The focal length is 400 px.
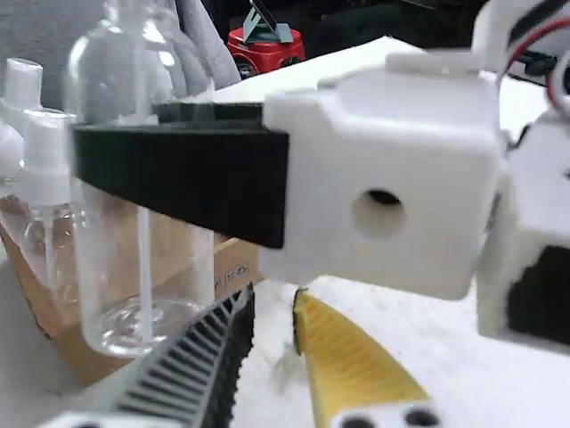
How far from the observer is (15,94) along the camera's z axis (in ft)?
0.74

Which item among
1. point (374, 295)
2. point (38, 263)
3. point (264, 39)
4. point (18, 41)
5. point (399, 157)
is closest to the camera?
point (399, 157)

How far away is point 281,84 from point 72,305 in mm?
437

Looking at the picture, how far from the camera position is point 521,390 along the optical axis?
217 millimetres

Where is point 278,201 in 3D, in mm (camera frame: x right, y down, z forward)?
(-2, -3, 85)

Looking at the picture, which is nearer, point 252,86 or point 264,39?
point 252,86

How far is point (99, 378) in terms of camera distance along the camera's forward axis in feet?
0.73

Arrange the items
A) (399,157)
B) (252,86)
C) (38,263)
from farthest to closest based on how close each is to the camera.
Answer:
(252,86)
(38,263)
(399,157)

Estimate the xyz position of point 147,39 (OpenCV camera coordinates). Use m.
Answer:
(-0.039, -0.050, 0.115)

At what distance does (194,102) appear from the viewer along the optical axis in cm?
12.6

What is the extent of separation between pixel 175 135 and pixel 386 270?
0.176 feet

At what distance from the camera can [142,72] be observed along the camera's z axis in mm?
115

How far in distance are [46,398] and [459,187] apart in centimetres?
25.0

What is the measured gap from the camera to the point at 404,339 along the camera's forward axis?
9.58 inches

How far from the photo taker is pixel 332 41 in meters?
1.80

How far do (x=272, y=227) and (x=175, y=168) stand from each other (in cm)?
2.6

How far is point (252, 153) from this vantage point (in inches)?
3.26

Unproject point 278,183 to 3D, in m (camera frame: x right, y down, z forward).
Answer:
(-0.002, -0.007, 0.083)

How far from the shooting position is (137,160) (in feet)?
0.31

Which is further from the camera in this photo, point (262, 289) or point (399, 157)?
point (262, 289)

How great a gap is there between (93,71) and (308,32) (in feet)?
6.35

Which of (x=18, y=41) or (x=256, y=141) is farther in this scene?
(x=18, y=41)
